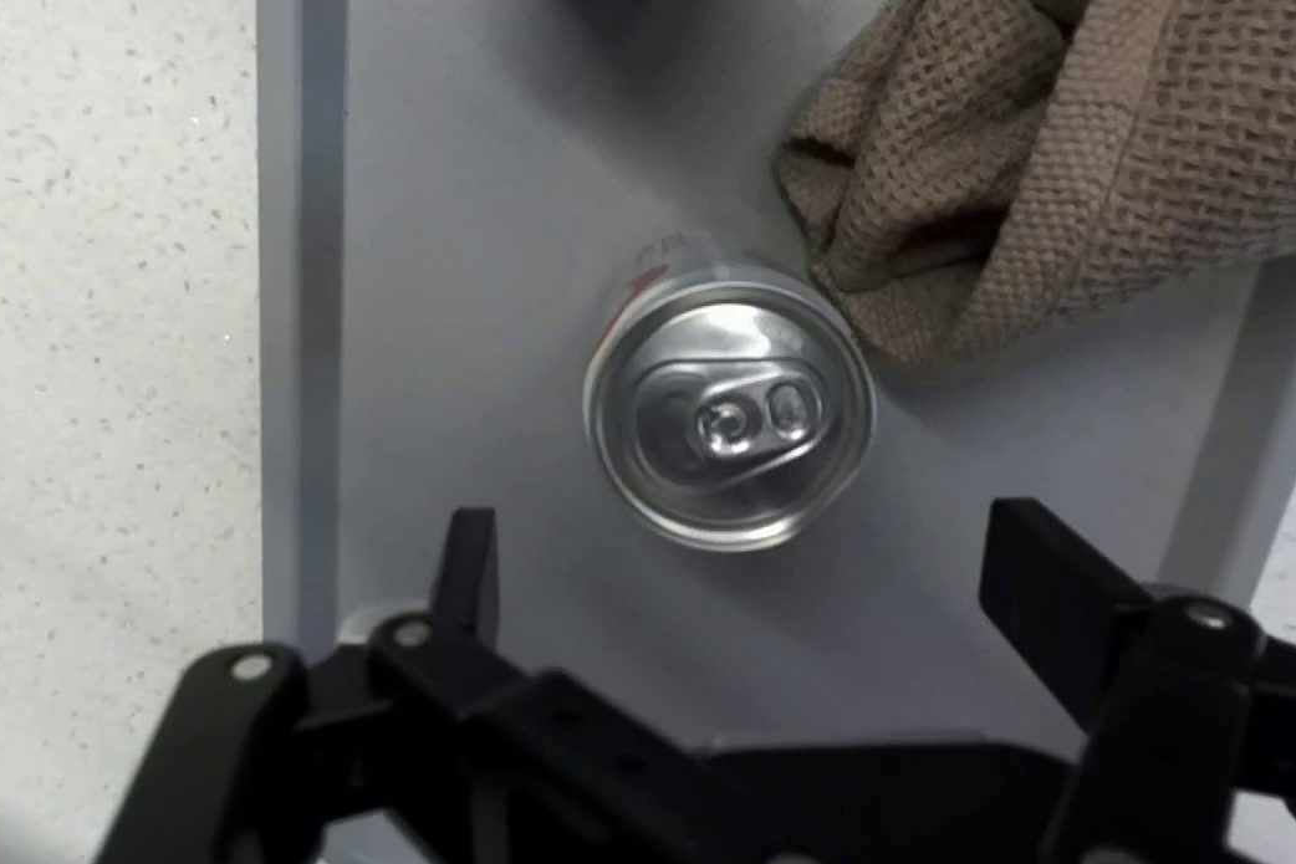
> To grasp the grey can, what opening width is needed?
Approximately 5.6 cm.
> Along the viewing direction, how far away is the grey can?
Approximately 17.2 cm.
